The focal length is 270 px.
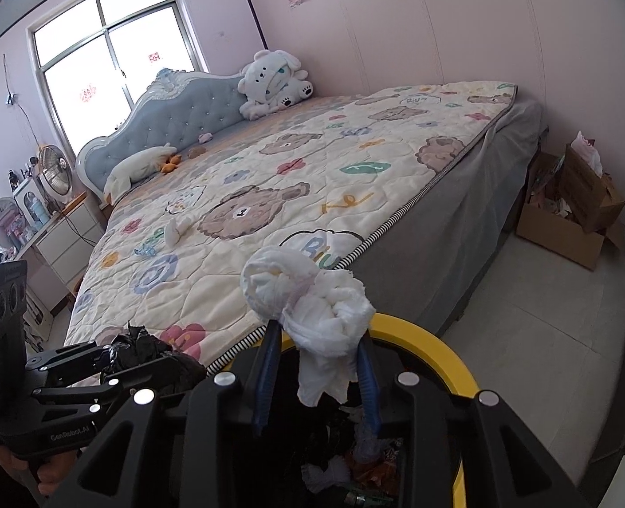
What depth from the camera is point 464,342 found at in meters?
0.72

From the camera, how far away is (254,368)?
0.09 m

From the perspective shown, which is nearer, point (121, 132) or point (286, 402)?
point (286, 402)

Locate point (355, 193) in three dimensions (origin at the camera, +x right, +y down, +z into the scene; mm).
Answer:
(71, -101, 443)

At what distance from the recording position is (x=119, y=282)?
0.45m

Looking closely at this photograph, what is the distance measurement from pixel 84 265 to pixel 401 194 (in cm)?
225.9

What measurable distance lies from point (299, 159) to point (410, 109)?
1.780 ft

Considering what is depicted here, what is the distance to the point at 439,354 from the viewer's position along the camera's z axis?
222 millimetres

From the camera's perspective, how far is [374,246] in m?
0.36

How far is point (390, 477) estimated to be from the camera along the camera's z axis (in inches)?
11.37

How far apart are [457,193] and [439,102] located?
74.7 centimetres

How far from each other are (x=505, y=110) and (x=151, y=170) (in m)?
2.08

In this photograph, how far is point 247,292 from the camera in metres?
0.12

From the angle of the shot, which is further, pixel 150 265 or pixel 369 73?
pixel 369 73

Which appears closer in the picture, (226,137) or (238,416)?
(238,416)

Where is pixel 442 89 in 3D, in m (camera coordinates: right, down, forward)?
(0.669, -0.861, 1.117)

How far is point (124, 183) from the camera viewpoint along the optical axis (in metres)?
1.58

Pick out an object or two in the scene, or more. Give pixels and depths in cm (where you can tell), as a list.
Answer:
- white crumpled wad [312, 298]: 11.4 cm
- nightstand [68, 236]
- bin [432, 338]: 23.4 cm
